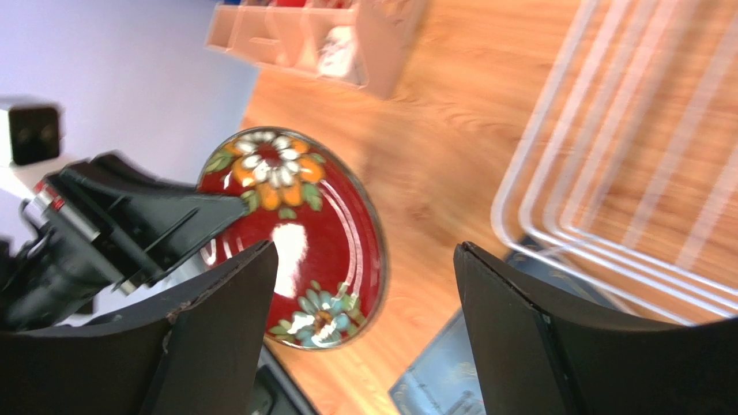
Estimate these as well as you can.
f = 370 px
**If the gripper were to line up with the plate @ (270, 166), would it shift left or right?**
left

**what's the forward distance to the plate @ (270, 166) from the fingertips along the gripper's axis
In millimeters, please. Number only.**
87

